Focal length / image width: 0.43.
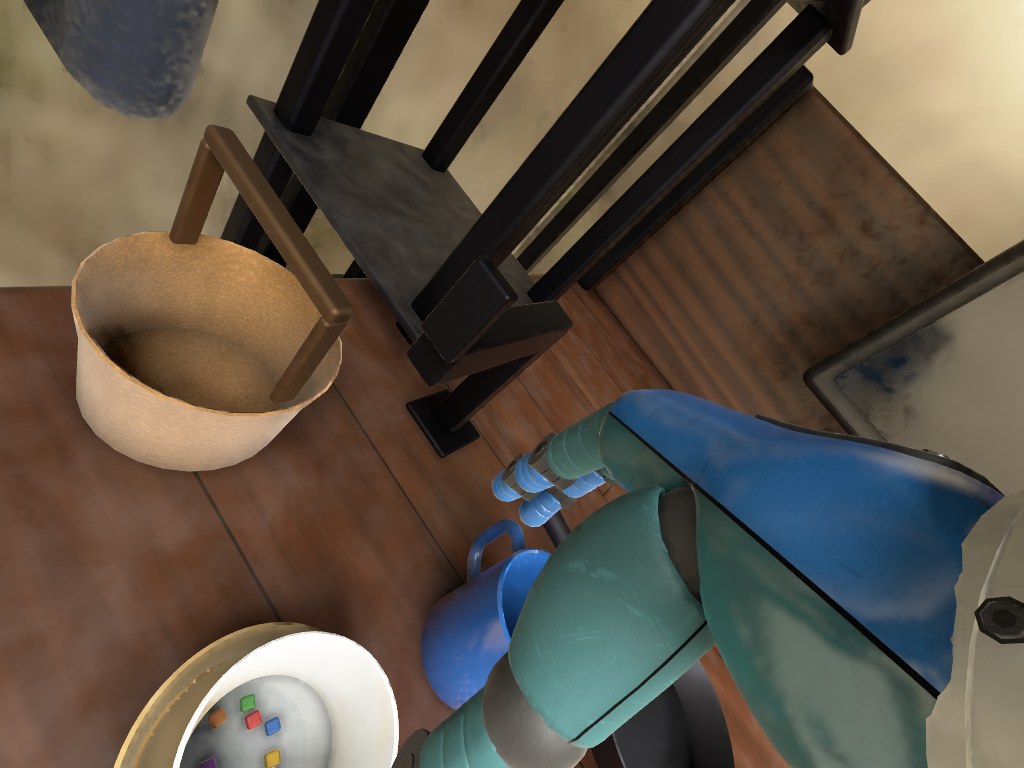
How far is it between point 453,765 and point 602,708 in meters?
0.035

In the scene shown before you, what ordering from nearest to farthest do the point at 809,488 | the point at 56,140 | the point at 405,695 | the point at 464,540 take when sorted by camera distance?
the point at 809,488 → the point at 405,695 → the point at 464,540 → the point at 56,140

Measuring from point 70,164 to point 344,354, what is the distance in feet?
2.364

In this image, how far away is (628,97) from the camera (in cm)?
37.8

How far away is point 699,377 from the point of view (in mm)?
1033

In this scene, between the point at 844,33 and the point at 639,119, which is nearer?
the point at 844,33

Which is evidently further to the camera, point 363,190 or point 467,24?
point 467,24

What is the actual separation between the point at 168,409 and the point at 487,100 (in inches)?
27.76

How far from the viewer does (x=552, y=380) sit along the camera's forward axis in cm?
73.2

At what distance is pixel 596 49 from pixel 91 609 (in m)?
1.613

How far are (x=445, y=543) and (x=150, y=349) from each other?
281 millimetres

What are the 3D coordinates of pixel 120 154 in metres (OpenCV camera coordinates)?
(-0.681, -0.399, 0.806)

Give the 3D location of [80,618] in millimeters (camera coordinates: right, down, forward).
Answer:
(-227, 124, 244)

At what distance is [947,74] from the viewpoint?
1.375m

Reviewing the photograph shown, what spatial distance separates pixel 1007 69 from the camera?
1.314 metres

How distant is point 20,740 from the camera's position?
0.689 feet

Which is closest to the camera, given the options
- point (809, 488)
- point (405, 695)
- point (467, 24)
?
point (809, 488)

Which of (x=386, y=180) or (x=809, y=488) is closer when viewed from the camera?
(x=809, y=488)

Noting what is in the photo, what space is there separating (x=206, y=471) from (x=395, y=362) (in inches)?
8.93

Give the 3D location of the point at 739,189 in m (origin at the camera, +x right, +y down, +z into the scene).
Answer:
(0.451, -0.386, 0.920)

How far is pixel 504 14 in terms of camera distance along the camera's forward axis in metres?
1.048

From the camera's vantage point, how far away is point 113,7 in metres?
0.379

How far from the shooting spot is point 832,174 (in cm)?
84.2
